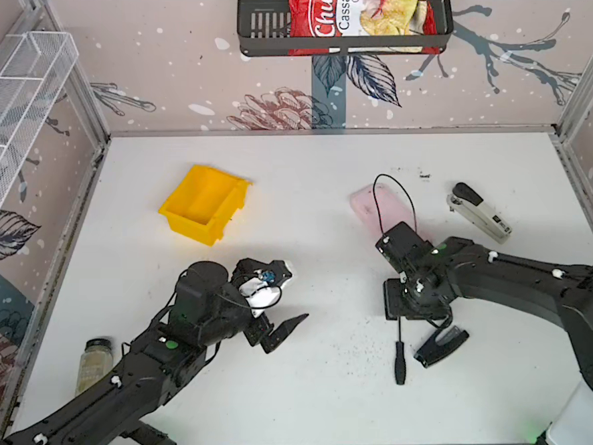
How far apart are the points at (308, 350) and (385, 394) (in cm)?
15.4
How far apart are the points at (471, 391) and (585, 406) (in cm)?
30.9
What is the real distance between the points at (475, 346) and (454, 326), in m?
0.054
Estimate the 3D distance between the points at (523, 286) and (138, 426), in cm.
54.8
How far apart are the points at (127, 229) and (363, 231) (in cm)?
51.1
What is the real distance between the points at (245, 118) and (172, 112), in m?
0.186
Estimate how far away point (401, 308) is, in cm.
82.6
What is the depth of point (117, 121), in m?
1.246
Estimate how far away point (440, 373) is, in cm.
85.9
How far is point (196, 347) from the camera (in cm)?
65.0
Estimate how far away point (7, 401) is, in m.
0.877
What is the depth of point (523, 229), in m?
1.035
